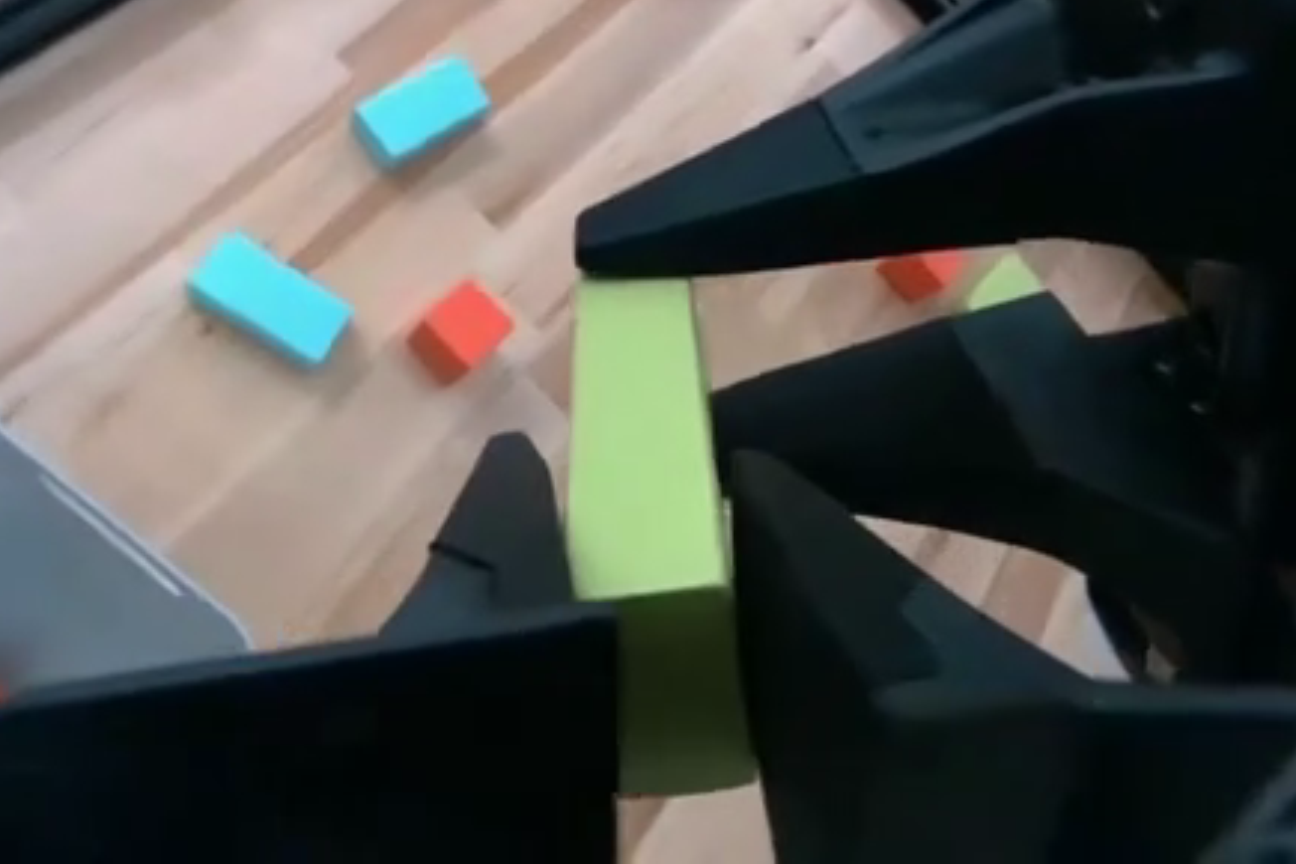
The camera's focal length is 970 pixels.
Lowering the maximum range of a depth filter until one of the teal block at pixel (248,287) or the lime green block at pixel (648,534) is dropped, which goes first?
the teal block
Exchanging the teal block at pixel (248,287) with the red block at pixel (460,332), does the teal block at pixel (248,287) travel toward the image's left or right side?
right
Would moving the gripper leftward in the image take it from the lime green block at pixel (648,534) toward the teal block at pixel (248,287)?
yes
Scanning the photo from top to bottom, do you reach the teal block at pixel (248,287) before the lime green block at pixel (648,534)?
yes
